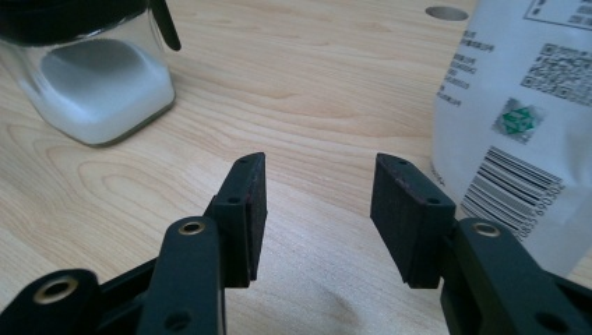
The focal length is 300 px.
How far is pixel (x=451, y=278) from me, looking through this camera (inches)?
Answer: Approximately 2.7 inches.
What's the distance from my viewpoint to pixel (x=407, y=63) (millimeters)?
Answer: It's about 270 millimeters away.
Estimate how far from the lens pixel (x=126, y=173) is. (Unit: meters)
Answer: It's roughly 0.173 meters from the lens.
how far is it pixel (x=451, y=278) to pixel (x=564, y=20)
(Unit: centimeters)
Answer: 9.3 centimeters or so.
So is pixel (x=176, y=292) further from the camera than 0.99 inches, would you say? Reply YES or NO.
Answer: YES.
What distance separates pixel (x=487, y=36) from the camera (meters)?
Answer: Approximately 0.115 meters.
